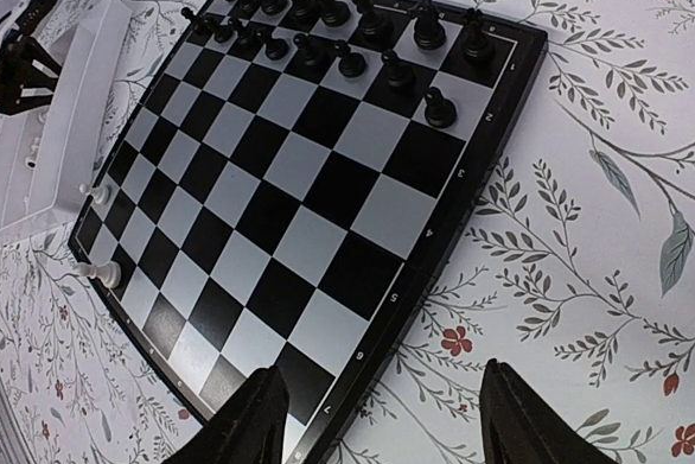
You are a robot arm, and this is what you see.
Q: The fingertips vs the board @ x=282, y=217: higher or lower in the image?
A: lower
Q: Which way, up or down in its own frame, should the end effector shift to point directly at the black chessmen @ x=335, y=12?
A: up
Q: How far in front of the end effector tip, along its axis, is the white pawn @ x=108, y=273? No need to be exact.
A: 5 inches
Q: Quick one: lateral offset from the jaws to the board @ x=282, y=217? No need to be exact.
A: left: 2 inches
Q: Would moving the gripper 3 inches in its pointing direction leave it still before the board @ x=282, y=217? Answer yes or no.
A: yes
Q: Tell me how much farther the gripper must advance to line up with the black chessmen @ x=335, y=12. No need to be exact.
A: 8 inches
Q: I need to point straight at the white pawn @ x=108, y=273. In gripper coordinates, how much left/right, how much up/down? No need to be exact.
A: left: 7 inches, down: 3 inches
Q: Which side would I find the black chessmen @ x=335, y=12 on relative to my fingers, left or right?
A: left
